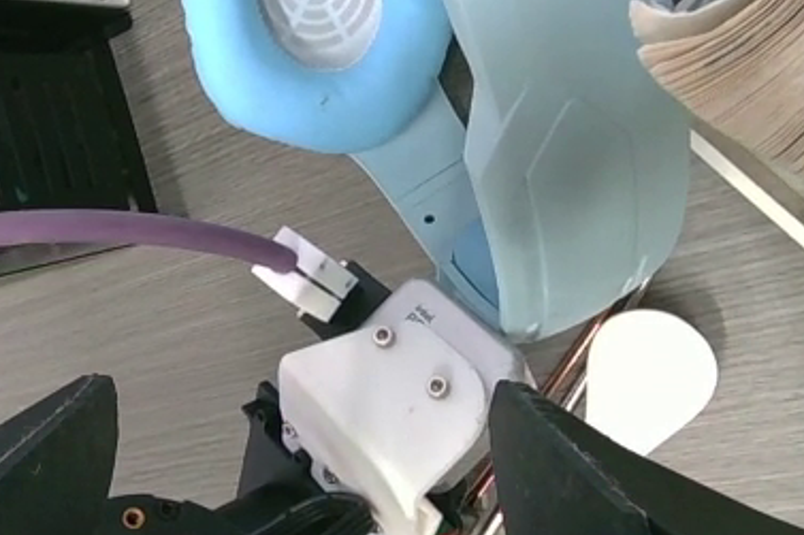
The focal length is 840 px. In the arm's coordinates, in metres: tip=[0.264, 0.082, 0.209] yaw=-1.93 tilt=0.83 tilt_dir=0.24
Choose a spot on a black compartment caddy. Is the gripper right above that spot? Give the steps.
Black compartment caddy: at (9, 118)
Spot straight below the gripper: (459, 306)
Offset right in the image ≈ -0.209 m
Offset up in the image ≈ 0.043 m
Image right, in the arm's axes = (cos(yaw), sin(yaw)) = (cos(-1.93), sin(-1.93)) = (-0.352, -0.936)
Image up, in the arm's axes = (-sin(yaw), cos(yaw)) = (0.936, -0.352)
Move = offset right × image right + offset up × image up = -0.209 × (-0.352, -0.936) + 0.043 × (0.936, -0.352) = (0.114, 0.180) m
Goal = tip + move = (0.264, 0.082) + (0.114, 0.180) = (0.378, 0.262) m
Length of the move = √(0.114² + 0.180²) = 0.213 m
Lined up (within 0.02 m)? 0.213 ≥ 0.02, so no
